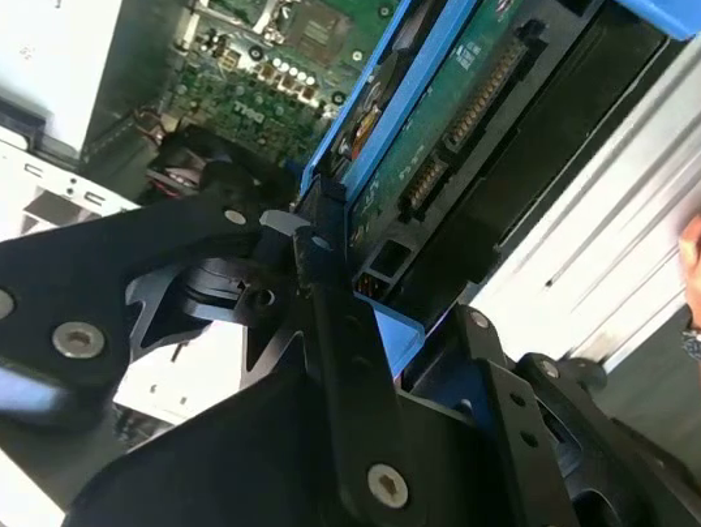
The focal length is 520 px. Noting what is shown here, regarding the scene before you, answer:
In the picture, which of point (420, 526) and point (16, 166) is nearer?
point (420, 526)

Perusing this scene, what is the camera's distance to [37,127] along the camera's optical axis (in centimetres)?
29.3

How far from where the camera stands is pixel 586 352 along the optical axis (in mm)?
589

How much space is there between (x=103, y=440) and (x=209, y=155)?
0.327 m

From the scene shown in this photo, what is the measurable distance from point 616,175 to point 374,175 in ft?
1.327

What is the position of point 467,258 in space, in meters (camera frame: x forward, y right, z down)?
(0.125, 0.028, -0.001)

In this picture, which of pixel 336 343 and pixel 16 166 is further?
pixel 16 166

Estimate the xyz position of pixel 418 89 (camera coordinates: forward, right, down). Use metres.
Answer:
(0.141, 0.019, -0.048)

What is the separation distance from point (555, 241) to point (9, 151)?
18.17 inches

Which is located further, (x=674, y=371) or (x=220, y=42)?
(x=674, y=371)

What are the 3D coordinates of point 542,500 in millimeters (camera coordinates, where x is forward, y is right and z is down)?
(77, 29, 35)

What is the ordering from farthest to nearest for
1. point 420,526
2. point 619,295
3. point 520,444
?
1. point 619,295
2. point 520,444
3. point 420,526

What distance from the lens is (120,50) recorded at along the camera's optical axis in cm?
29.3

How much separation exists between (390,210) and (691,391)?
2047 mm

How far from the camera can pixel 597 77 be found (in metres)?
0.103

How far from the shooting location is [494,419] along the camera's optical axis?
3.60 inches

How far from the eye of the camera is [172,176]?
32.5 cm

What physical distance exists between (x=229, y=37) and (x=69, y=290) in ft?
1.244

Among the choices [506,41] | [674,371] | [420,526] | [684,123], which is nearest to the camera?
[420,526]

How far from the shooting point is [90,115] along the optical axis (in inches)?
11.73

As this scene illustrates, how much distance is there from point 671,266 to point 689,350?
10.6 cm

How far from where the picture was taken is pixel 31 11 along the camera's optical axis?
26.7 centimetres

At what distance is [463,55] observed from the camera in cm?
12.4
